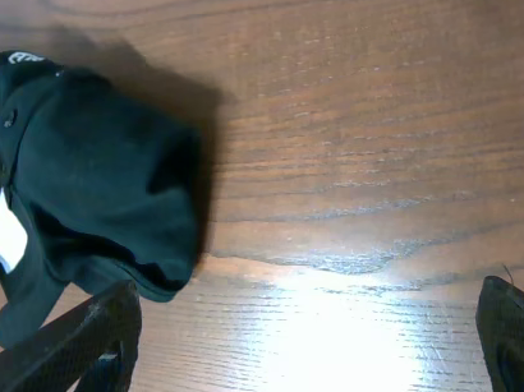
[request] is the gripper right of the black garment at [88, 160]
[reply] yes
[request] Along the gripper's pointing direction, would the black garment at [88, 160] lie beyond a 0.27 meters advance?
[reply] no
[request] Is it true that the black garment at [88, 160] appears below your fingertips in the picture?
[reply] no
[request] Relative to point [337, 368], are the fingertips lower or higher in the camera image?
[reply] higher
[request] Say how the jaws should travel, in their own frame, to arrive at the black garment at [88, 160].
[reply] 0.139 meters left, 0.038 meters down and 0.166 meters forward
